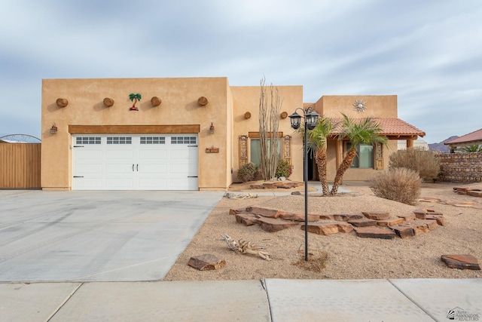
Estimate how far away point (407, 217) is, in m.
6.219
